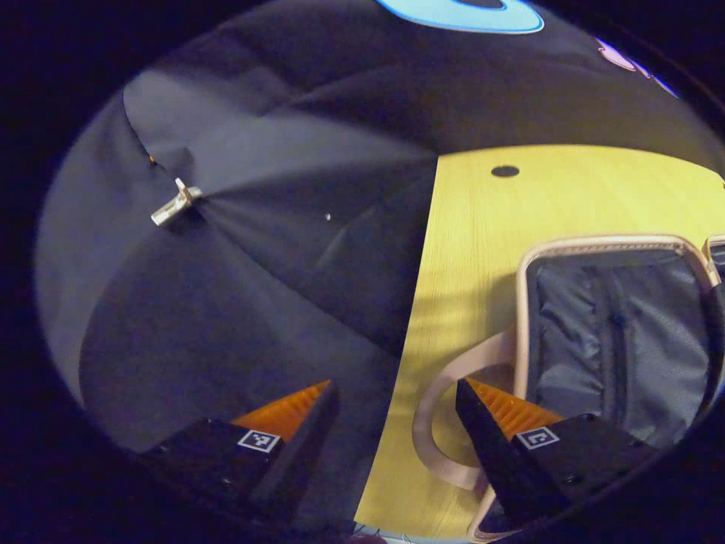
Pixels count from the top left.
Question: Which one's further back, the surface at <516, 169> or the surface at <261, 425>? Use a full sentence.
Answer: Measured from the camera, the farther of the surface at <516, 169> and the surface at <261, 425> is the surface at <516, 169>.

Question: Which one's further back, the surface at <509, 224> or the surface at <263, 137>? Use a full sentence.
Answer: Measured from the camera, the farther of the surface at <509, 224> and the surface at <263, 137> is the surface at <263, 137>.

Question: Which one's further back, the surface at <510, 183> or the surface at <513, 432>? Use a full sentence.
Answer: Measured from the camera, the farther of the surface at <510, 183> and the surface at <513, 432> is the surface at <510, 183>.

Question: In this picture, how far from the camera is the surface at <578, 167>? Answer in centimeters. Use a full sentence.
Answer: The surface at <578, 167> has a depth from the camera of 26.7 cm.

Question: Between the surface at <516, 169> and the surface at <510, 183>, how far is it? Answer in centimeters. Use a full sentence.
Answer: Between the surface at <510, 183> and the surface at <516, 169>, the distance is 5.9 cm.

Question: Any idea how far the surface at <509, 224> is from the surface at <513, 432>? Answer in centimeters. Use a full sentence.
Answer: The distance from the surface at <509, 224> to the surface at <513, 432> is 28.3 cm.

